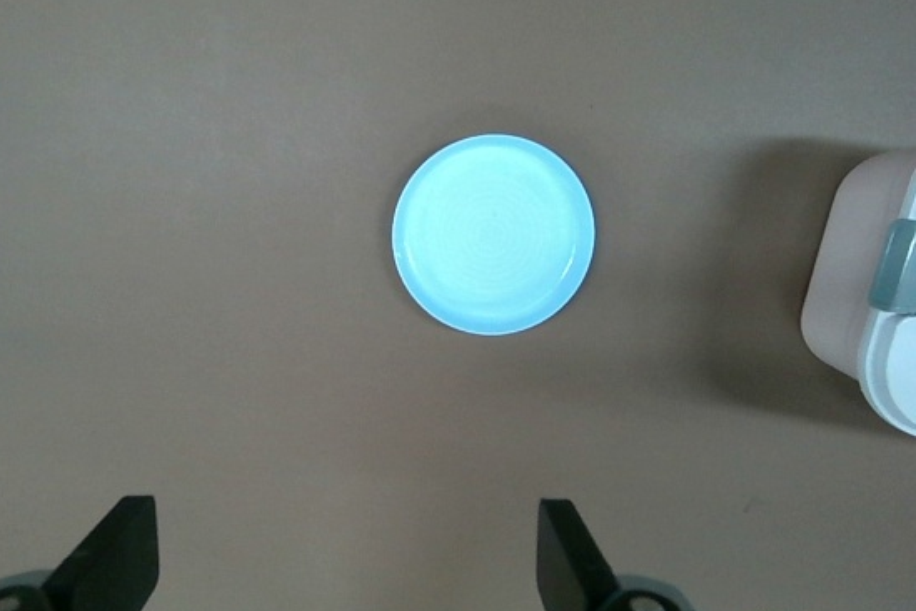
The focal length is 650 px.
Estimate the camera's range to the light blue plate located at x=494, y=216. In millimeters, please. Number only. 609
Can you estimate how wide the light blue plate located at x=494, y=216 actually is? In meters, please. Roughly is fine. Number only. 0.19
